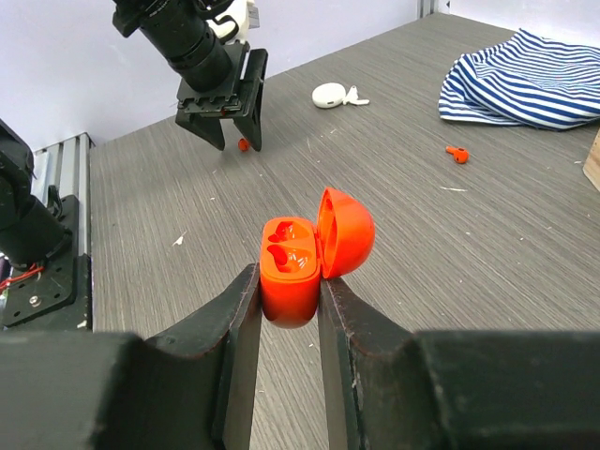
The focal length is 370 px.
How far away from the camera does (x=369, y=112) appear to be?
50.5cm

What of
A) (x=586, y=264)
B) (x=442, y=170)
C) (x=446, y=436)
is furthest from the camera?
(x=442, y=170)

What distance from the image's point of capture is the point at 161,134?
0.590 meters

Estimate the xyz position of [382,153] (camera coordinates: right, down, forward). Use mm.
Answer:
(104, -90, 434)

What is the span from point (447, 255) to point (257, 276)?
0.235 m

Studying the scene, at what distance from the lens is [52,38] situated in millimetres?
554

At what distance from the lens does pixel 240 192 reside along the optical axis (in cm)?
43.8

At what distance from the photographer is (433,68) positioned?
0.555 metres

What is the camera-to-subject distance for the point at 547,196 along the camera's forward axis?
0.337m

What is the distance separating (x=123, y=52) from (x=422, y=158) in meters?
0.508

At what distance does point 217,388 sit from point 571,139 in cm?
45.7

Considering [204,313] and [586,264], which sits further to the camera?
[586,264]

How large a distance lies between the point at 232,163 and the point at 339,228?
0.393 metres

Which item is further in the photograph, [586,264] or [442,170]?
[442,170]

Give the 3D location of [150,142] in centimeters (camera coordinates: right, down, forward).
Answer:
(-22.8, -13.8, 57.9)

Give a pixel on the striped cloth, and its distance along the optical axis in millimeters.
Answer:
[525,75], 441 millimeters

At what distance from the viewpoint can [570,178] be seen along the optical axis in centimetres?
34.6

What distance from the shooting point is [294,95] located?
59.0 centimetres

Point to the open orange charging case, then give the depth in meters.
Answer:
[281, 251], 0.130 meters
